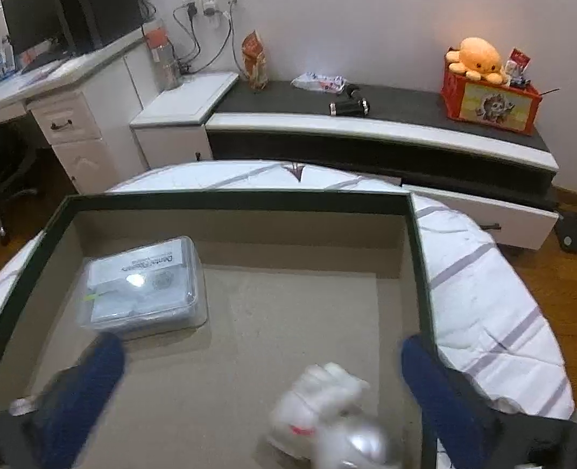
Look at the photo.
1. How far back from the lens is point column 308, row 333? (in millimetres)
Approx. 210 mm
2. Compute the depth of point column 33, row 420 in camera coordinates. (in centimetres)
Approx. 5.2 cm
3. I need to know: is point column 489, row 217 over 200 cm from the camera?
No
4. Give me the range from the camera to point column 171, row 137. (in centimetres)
Approx. 107.8 cm
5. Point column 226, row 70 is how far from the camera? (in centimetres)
Approx. 122.9 cm
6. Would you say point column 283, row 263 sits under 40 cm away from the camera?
Yes
